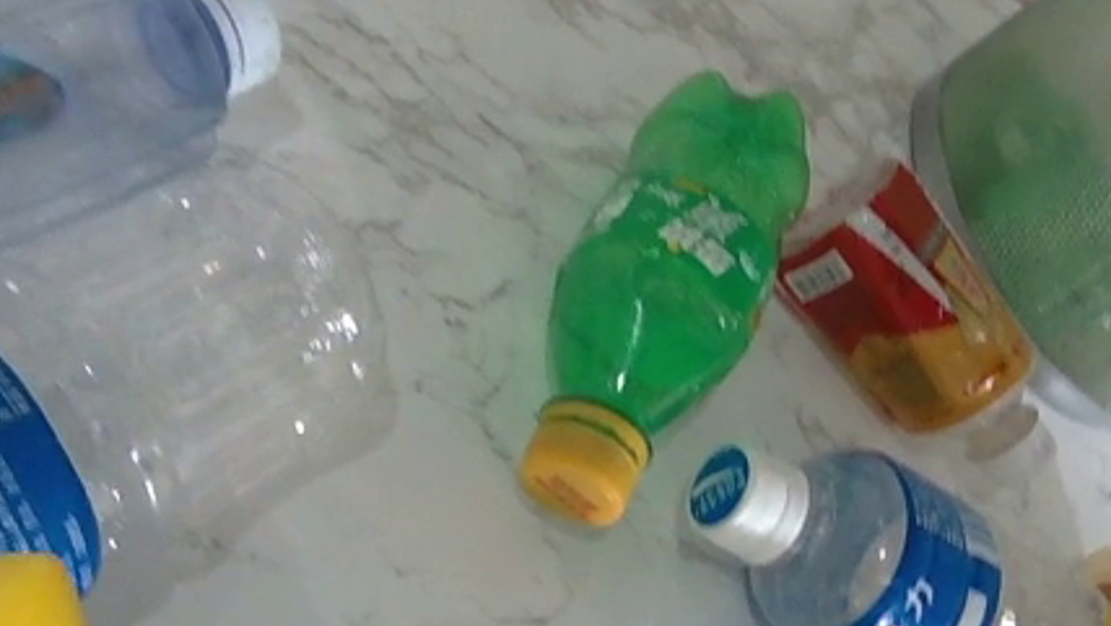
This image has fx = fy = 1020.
Along the image's vertical axis, the green bottle at (668, 276) is displaced from the blue-labelled bottle at (876, 572) in this direction: up.
from the camera's view, the blue-labelled bottle at (876, 572) is, relative to the green bottle at (668, 276), on the right.
